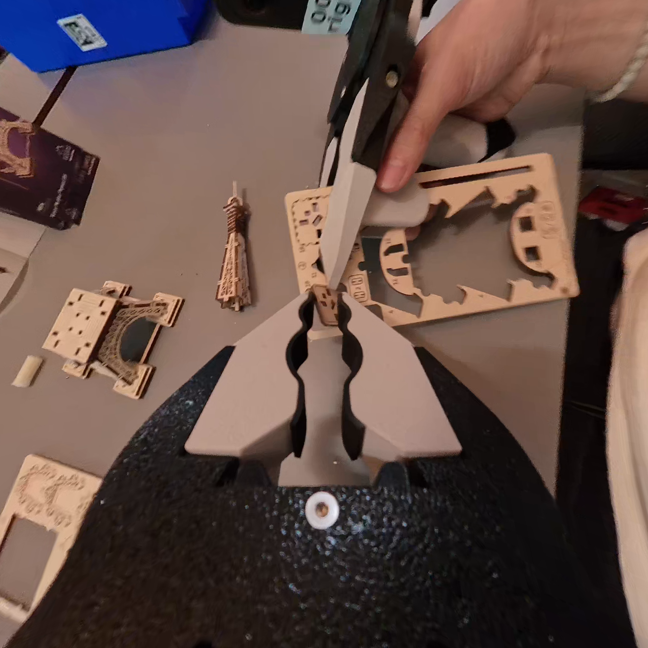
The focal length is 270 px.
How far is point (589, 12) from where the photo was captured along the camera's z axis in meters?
0.14

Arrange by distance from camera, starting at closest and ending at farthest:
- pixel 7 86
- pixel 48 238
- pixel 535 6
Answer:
1. pixel 535 6
2. pixel 48 238
3. pixel 7 86

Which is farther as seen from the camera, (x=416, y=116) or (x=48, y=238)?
(x=48, y=238)

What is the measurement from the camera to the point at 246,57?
298mm

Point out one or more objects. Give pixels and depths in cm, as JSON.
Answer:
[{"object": "slender wooden tower spire", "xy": [234, 252], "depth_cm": 21.1}, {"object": "blue box", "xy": [105, 24], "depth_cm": 31.6}, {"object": "dark printed carton", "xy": [45, 189], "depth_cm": 26.8}, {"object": "small pale cylinder", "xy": [28, 370], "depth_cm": 23.1}, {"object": "laser-cut wooden parts sheet", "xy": [491, 280], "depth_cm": 17.9}]

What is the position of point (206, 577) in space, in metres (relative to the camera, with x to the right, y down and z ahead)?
(-0.018, 0.039, 0.042)

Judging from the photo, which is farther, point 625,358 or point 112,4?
point 112,4

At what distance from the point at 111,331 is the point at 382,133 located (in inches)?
8.53

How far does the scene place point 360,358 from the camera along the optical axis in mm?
93

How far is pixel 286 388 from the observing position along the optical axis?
0.263 feet

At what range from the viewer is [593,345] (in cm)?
19.4

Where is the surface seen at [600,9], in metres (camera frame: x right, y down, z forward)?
(0.142, -0.161, 0.139)

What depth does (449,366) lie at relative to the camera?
171mm

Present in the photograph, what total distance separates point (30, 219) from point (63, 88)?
24.3 cm

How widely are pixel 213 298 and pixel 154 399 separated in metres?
0.09

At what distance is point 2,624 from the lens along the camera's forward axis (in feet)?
0.60

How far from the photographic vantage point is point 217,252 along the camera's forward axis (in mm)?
234

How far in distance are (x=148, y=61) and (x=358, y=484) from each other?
0.51 m
